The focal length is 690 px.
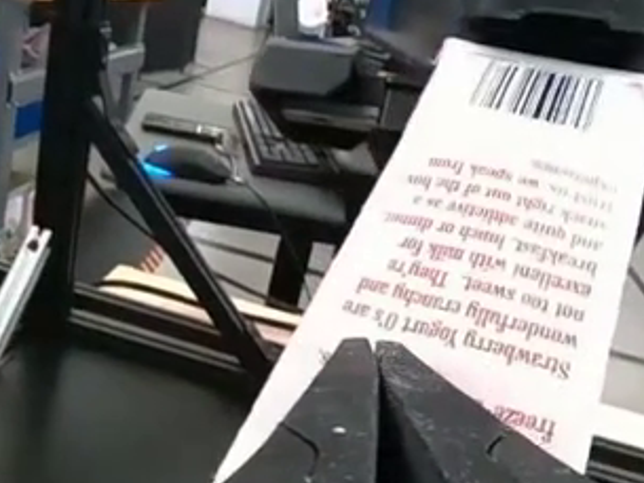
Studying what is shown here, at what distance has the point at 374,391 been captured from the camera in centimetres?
8.6

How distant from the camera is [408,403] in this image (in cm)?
8.1

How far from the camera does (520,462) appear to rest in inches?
2.64

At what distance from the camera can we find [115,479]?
495 mm

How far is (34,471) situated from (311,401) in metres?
0.470

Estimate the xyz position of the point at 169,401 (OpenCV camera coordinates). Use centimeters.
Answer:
(-13.2, 13.9, 59.0)

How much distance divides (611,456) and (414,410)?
675 mm

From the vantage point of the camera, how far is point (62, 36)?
574mm

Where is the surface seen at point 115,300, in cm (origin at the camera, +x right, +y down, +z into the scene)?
(-20.7, 5.9, 68.2)

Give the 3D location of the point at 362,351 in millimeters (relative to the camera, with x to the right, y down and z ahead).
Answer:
(6, 16, 101)

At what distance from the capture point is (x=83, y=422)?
538 mm

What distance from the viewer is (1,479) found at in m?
0.466

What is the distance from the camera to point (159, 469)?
51.3cm

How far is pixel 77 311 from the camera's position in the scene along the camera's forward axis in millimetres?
669
